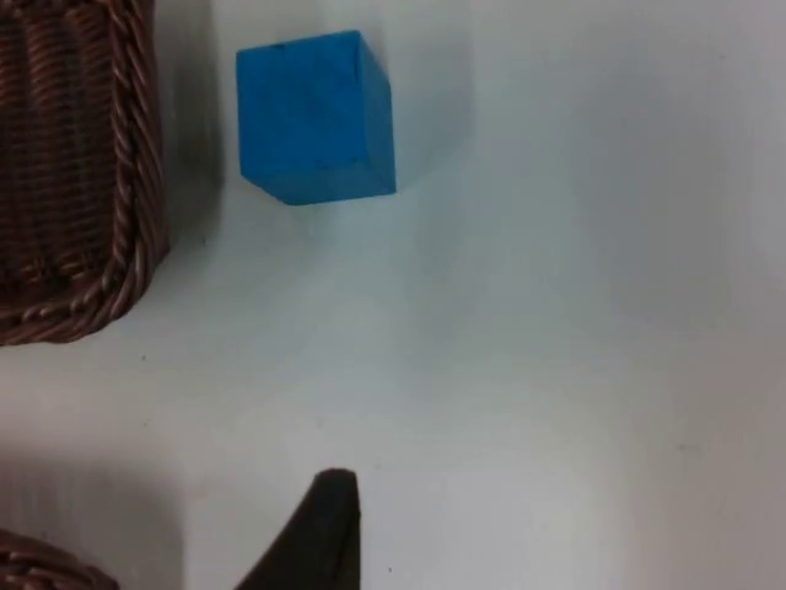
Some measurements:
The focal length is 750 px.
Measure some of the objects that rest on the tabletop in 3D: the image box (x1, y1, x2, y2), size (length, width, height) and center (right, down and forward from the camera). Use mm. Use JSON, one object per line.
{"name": "blue cube", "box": [236, 31, 397, 205], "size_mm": [51, 50, 50], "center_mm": [-27, -65, 299]}

